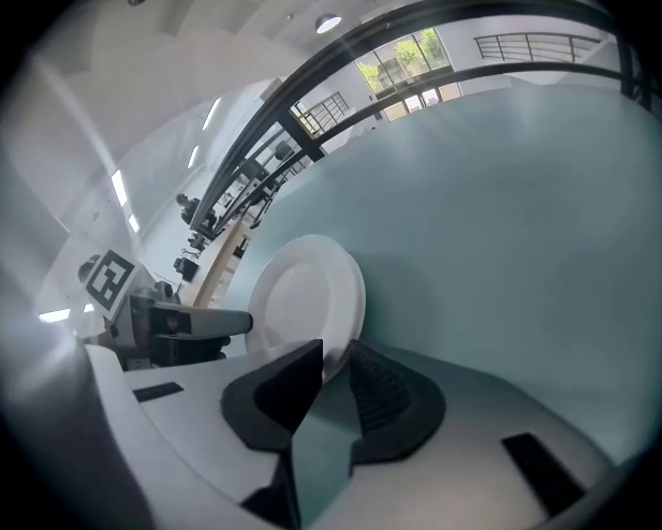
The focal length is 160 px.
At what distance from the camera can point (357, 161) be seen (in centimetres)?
27.4

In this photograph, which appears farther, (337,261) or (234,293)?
(234,293)

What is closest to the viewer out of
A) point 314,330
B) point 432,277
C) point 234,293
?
point 432,277

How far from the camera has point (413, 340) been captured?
0.096 m

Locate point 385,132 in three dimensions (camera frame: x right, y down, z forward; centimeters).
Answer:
(11.6, -28.3, 27.8)

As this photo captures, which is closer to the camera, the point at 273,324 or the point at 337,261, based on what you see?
the point at 337,261

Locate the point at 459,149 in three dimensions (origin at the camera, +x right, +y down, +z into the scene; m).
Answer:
(0.160, -0.143, 0.143)

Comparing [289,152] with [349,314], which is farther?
[289,152]

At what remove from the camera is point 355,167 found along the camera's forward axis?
10.44 inches

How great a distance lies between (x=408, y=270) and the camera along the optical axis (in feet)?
0.402

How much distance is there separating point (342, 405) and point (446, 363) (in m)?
0.078

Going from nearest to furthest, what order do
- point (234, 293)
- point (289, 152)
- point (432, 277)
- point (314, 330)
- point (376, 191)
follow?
1. point (432, 277)
2. point (314, 330)
3. point (376, 191)
4. point (234, 293)
5. point (289, 152)

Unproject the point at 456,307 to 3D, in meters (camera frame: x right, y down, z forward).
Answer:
(0.082, 0.028, 0.089)

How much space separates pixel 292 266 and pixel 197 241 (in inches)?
223.05

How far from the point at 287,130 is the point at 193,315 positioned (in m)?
0.657

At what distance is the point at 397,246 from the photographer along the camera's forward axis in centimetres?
14.0

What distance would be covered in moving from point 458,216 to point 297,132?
629 mm

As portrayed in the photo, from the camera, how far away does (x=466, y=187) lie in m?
0.120

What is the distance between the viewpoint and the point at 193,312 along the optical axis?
0.120 m

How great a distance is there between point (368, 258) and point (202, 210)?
144.0 cm

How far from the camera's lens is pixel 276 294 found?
16.6cm

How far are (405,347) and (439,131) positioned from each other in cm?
30.2

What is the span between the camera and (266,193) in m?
2.420
